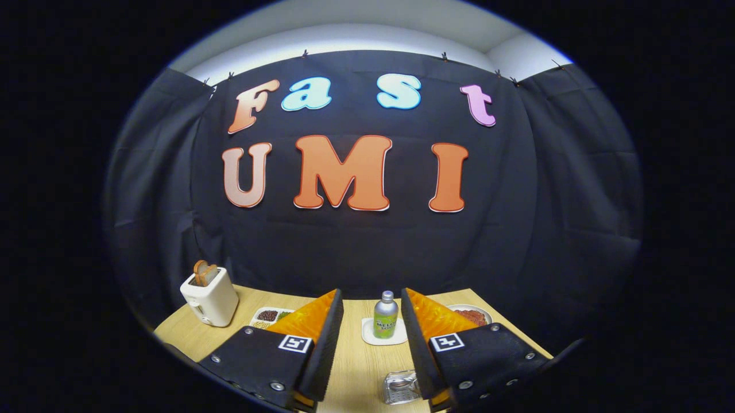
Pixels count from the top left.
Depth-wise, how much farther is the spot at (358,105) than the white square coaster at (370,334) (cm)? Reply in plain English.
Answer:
Close to 18.1 cm.
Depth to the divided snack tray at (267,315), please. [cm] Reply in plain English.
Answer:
45.2 cm.
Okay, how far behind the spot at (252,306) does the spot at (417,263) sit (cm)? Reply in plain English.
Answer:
Close to 21.5 cm.
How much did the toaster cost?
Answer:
Can't tell from the photo.
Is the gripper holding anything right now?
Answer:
No, nothing appears to be held.
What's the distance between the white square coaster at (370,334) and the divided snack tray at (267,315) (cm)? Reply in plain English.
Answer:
Best guess: 33.3 cm.
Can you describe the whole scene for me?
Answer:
A fisheye view shows a light wooden table with a white toaster holding bread, a green and silver bottle on a white base, and a few other small items. Two black and orange gripper fingers with square markers reach in from the bottom. Behind the table hangs a black curtain with large colourful letters spelling "Fast UMI".
